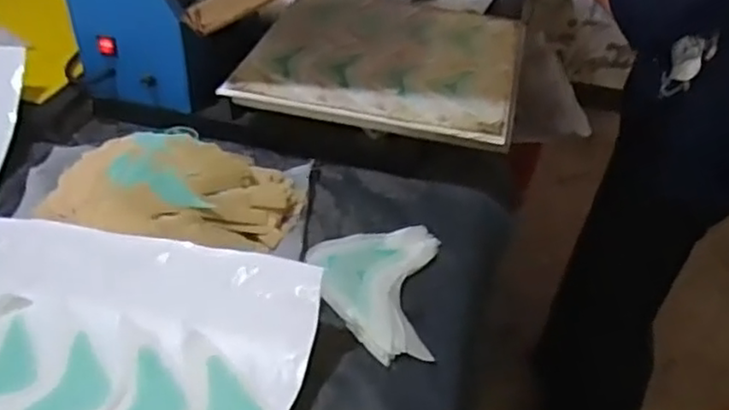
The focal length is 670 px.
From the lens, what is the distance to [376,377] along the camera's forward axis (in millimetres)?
715

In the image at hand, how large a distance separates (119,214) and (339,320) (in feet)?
0.90

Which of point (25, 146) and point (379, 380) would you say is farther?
point (25, 146)

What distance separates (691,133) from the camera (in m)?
1.04

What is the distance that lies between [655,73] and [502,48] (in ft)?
0.78

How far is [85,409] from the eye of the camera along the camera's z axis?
662 millimetres

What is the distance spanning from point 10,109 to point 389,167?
0.51 meters

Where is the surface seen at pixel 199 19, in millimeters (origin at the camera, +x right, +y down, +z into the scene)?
(-202, -228, 848)

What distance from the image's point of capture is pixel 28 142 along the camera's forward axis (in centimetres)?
92.6

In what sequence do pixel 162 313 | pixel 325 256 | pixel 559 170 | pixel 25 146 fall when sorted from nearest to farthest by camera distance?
pixel 162 313 → pixel 325 256 → pixel 25 146 → pixel 559 170

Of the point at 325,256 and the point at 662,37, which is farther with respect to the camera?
the point at 662,37

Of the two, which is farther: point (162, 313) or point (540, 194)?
point (540, 194)

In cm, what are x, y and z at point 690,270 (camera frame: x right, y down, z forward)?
(91.7, 18.3, 184.7)

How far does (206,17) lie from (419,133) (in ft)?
0.99

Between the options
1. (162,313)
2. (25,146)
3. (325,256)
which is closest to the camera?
(162,313)

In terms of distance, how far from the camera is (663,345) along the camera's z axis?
179.1 centimetres

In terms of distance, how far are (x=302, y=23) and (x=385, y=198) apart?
314 millimetres

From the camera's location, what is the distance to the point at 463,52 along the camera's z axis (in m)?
1.04

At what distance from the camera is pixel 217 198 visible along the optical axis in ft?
2.80

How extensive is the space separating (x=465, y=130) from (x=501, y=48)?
0.24 m

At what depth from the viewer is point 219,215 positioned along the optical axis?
0.84 meters

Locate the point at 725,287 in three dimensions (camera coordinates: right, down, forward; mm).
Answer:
(993, 226, 1799)

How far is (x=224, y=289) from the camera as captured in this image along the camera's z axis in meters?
0.70
